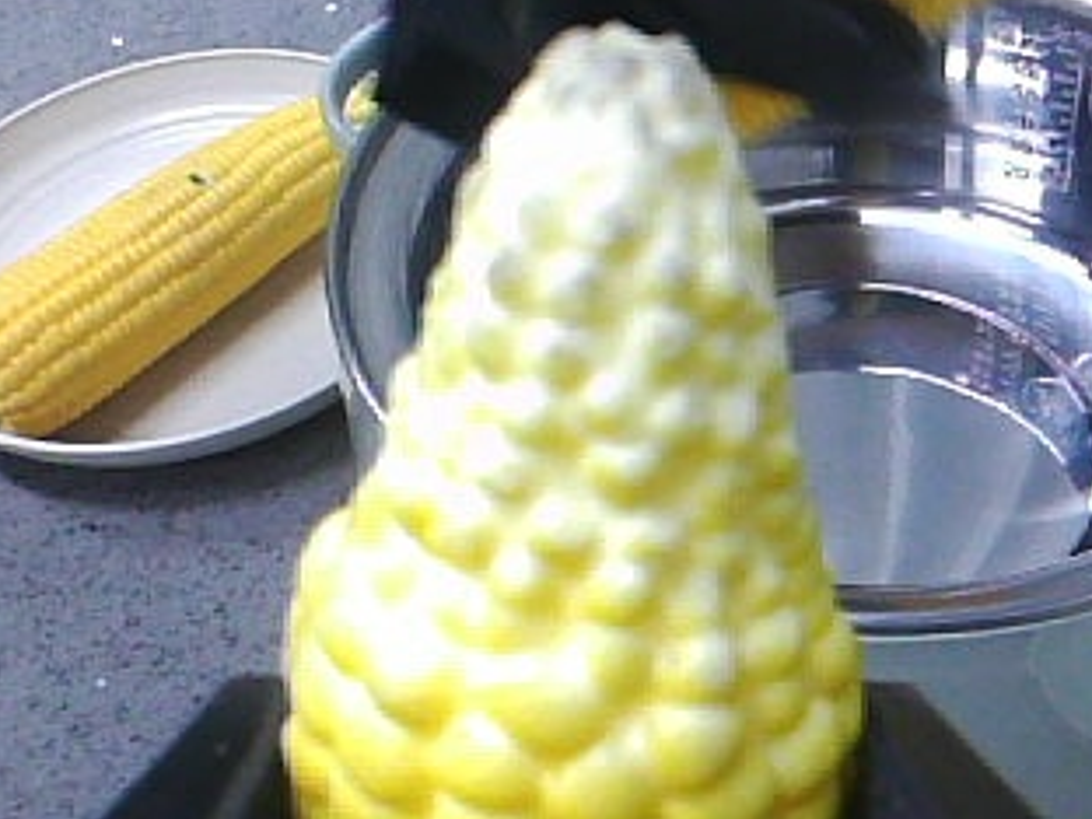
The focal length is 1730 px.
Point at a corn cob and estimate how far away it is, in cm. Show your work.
Location: (572, 649)
Endpoints: (288, 645), (855, 660)
Apparent size = √((855 - 288)² + (660 - 645)²) = 567 px
True size ≈ 3.5 cm
Depth = focal length · true size / apparent size = 1730 · 3.5 / 567 = 10.7 cm
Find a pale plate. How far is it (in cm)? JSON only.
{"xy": [75, 148], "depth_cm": 62.7}
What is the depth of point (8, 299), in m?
0.512
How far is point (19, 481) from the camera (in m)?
0.530
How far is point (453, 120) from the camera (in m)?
0.266
